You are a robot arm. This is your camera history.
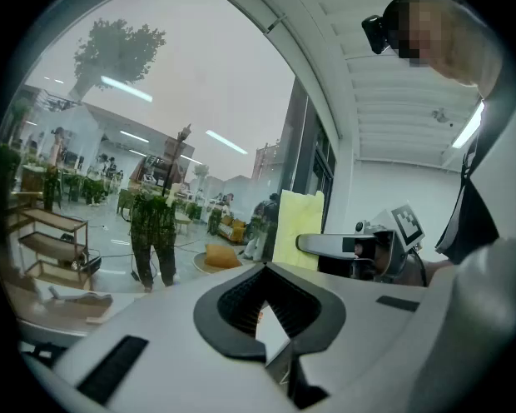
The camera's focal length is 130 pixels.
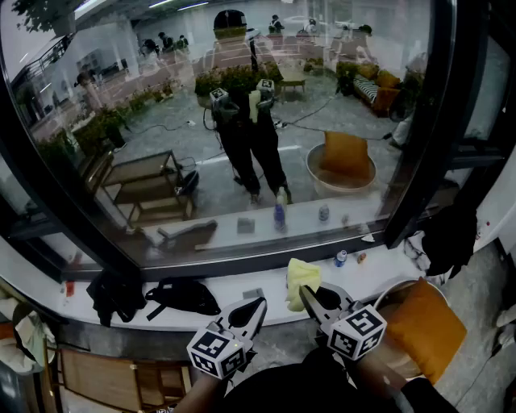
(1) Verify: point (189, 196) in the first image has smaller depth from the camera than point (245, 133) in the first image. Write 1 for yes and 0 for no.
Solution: 1
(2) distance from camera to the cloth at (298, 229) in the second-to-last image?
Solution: about 16.1 centimetres
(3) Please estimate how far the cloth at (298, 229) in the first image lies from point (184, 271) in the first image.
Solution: about 67.2 centimetres
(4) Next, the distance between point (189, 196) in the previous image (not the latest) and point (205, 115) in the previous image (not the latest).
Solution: about 46.9 centimetres
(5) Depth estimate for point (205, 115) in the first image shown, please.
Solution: about 58.6 centimetres
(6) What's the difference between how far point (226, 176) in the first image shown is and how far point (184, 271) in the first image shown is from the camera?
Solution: about 20.0 centimetres
